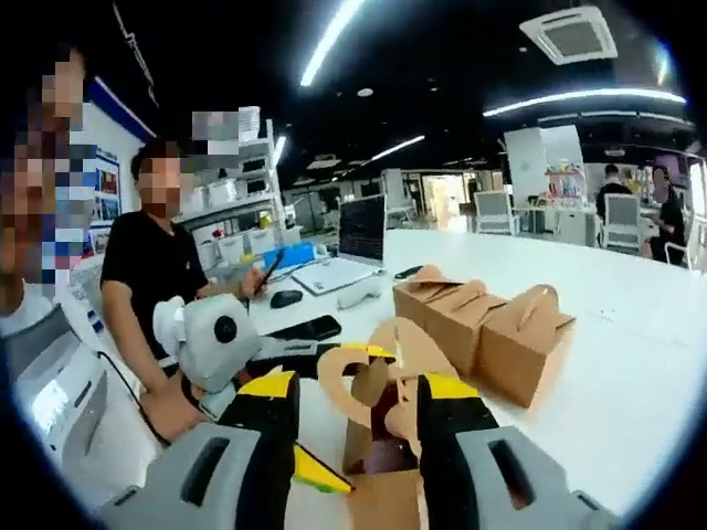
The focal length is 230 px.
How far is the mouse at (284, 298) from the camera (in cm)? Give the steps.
True size ≈ 9.5 cm
Edges: (270, 301), (302, 295)
Apparent size = sqrt((302 - 270)^2 + (301 - 295)^2) = 33 px
Distance from the camera = focal length * true size / apparent size = 230 * 9.5 / 33 = 66.2 cm
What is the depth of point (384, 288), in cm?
63.6
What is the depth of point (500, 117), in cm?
334.1
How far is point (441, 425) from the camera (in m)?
0.062
